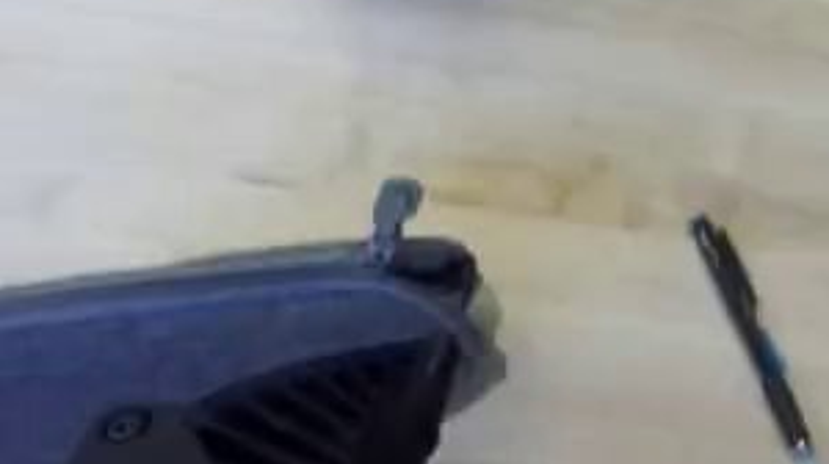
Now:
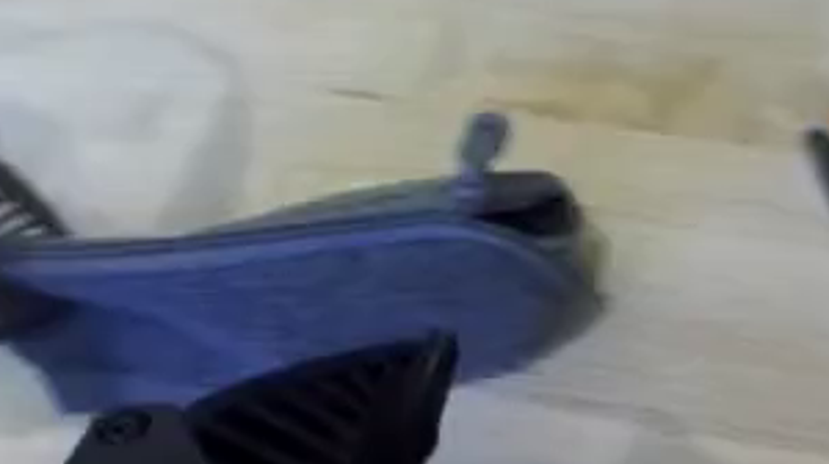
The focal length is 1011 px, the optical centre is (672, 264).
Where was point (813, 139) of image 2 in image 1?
[697, 225]
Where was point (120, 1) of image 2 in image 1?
[31, 90]
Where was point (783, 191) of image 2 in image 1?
[670, 271]
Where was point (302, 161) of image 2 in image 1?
[209, 240]
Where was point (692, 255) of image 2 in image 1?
[586, 328]
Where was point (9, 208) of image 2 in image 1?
moved
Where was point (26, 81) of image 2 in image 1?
out of view
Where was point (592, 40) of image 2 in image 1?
[495, 136]
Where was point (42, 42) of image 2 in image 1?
out of view
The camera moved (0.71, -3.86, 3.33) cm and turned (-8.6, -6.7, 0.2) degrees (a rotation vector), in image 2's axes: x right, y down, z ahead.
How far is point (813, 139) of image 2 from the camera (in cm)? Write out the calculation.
Same point in image 1: (697, 225)
Lens distortion: small
Without the rotation = (697, 225) rotated by (8.6, 6.7, -0.2) degrees = (817, 69)
Shift in y = 69 - 139 = -70 px
Pixels from centre = 69 - 264 = -195 px
Depth = (focal length * move down - pixels from centre * move ahead) / shift = (1011 * (-3.86) - (-195) * 3.33) / (-70) = (-3902.46 - (-649.35)) / (-70) = -3253.11 / (-70) = 46.5 cm
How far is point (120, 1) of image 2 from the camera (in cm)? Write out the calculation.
Same point in image 1: (31, 90)
Lens distortion: small
Without the rotation = (31, 90) rotated by (8.6, 6.7, -0.2) degrees = (166, -53)
Shift in y = -53 - 1 = -54 px
Pixels from centre = -53 - 264 = -317 px
Depth = (focal length * move down - pixels from centre * move ahead) / shift = (1011 * (-3.86) - (-317) * 3.33) / (-54) = (-3902.46 - (-1055.61)) / (-54) = -2846.85 / (-54) = 52.7 cm
